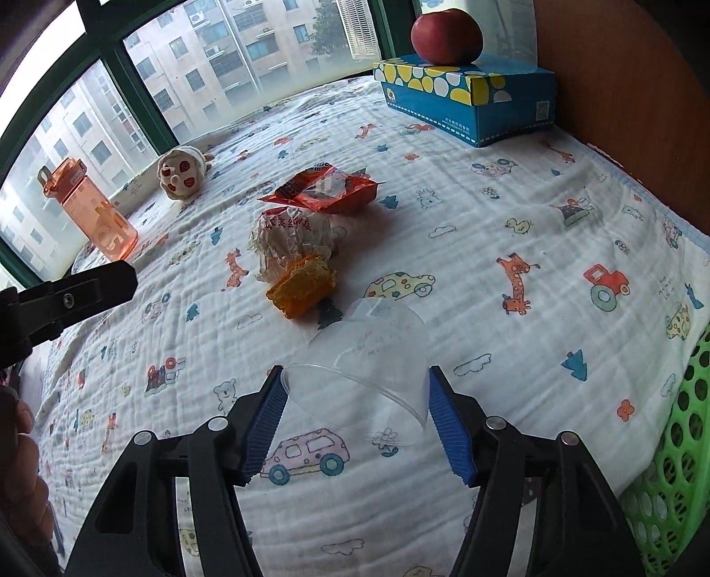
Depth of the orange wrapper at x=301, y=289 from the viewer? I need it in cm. 16.4cm
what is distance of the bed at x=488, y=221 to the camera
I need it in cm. 18.3cm
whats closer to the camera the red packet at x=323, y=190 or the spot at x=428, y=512 the spot at x=428, y=512
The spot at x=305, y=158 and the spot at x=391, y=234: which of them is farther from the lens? the spot at x=305, y=158
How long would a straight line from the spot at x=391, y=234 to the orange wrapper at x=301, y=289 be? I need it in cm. 8.2cm
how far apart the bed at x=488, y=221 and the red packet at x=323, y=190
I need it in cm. 13.1cm
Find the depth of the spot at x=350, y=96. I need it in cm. 44.0cm
